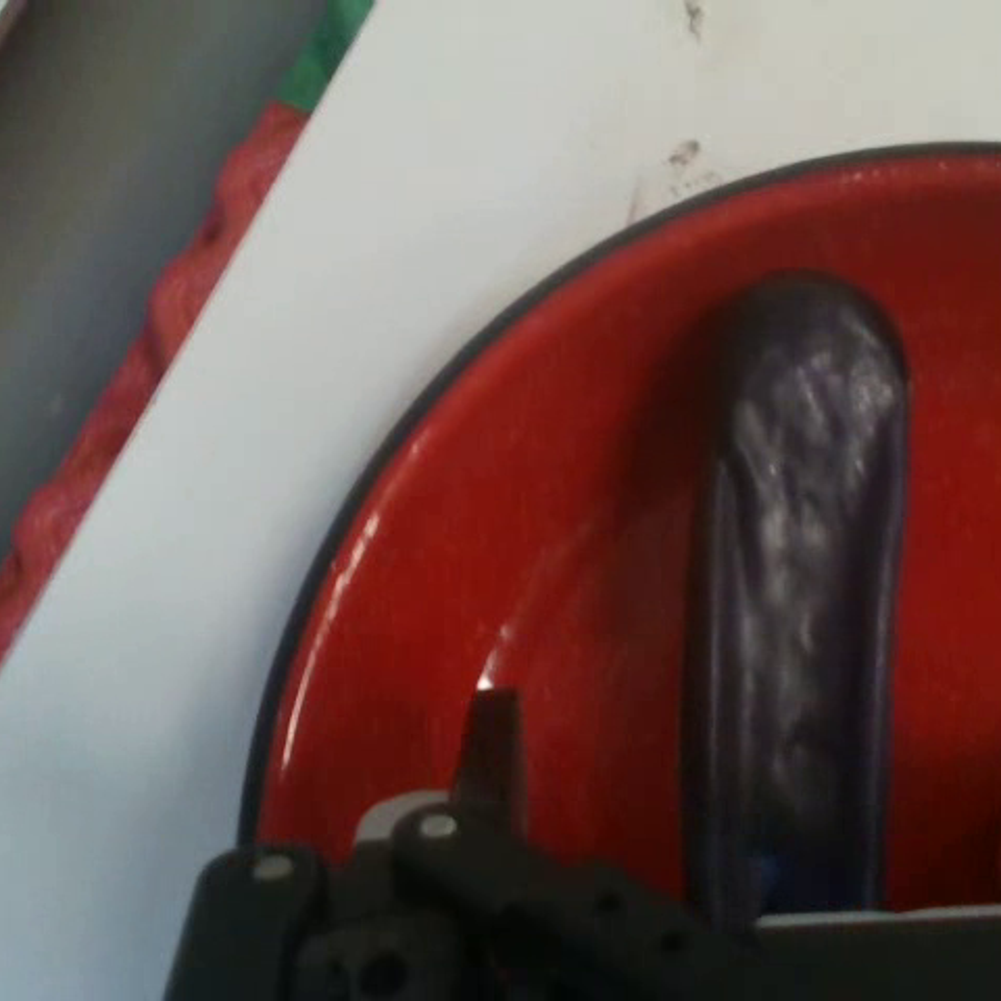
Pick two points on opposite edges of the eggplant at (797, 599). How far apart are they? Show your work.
Real size ≈ 3.2 cm
Edge pixels: (692, 593), (888, 606)
Size in the image = √((888 − 692)² + (606 − 593)²) = 196 px
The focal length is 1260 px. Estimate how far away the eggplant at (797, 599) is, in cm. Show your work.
Depth = focal length × real size ÷ size in the image = 1260 × 3.2 ÷ 196 = 20.6 cm
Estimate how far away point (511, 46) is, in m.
0.266
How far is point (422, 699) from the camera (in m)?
0.230
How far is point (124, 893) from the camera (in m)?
0.233
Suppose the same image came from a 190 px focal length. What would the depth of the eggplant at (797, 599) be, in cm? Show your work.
Depth = focal length × real size ÷ size in the image = 190 × 3.2 ÷ 196 = 3.1 cm
